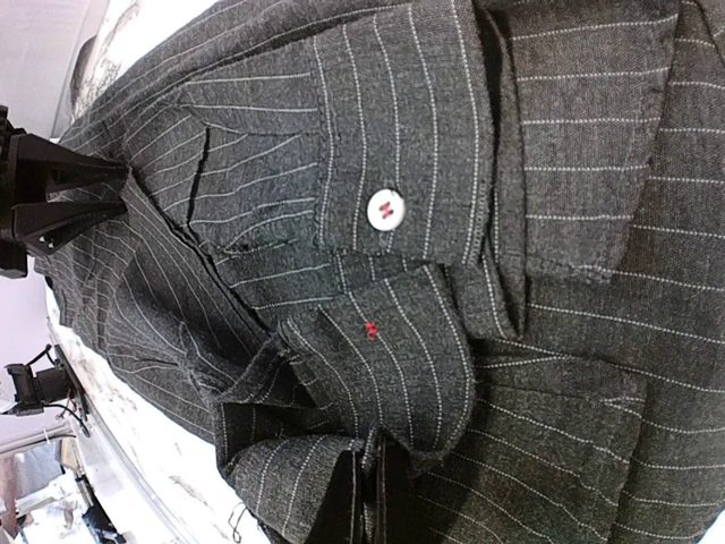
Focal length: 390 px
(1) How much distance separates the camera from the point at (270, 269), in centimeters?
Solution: Around 14.0 cm
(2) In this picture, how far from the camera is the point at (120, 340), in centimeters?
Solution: Around 22.6 cm
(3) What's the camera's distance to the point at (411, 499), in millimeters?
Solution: Around 69 mm
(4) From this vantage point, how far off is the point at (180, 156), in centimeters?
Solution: Around 18.0 cm
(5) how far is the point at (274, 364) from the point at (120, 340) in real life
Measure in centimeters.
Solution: Around 15.5 cm
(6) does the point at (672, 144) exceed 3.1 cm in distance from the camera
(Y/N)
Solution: Y
